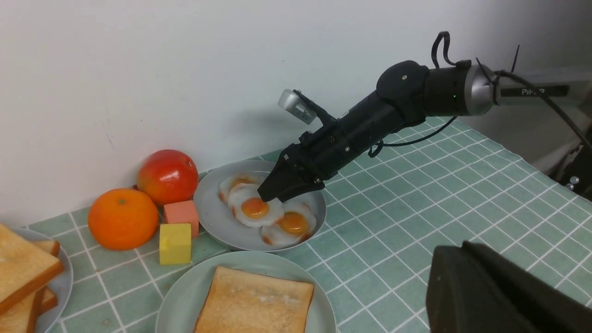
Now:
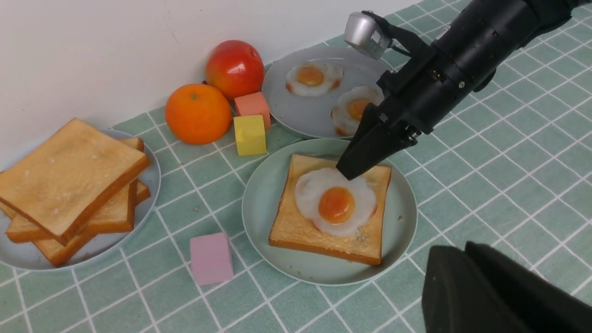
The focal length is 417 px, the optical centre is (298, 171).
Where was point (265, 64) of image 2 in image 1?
[200, 173]
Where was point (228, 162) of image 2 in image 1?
[148, 271]
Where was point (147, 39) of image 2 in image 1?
[82, 142]
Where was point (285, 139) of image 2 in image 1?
[211, 249]
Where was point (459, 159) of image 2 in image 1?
[377, 278]
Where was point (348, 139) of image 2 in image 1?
[274, 252]
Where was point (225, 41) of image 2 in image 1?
[162, 150]
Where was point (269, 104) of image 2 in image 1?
[199, 212]
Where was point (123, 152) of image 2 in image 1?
[35, 257]
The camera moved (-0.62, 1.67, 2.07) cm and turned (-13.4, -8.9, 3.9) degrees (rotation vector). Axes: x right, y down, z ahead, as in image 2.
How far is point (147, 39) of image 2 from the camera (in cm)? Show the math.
Match in image 1: (82, 142)
Lens distortion: small
Without the rotation = (82, 142) rotated by (13.4, 8.9, -3.9) degrees = (148, 58)
Parallax in y = 58 − 39 = 19 px
Pixels from centre = 58 − 171 = -113 px
Depth = (focal length × move down − pixels from centre × move ahead) / parallax = (417 × 1.67 − (-113) × 2.07) / 19 = (696.39 − (-233.91)) / 19 = 930.3 / 19 = 49.0 cm
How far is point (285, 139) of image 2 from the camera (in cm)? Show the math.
Match in image 1: (211, 249)
Lens distortion: small
Without the rotation = (211, 249) rotated by (13.4, 8.9, -3.9) degrees = (280, 153)
Parallax in y = 153 − 139 = 14 px
Pixels from centre = 153 − 171 = -18 px
Depth = (focal length × move down − pixels from centre × move ahead) / parallax = (417 × 1.67 − (-18) × 2.07) / 14 = (696.39 − (-37.26)) / 14 = 733.65 / 14 = 52.4 cm
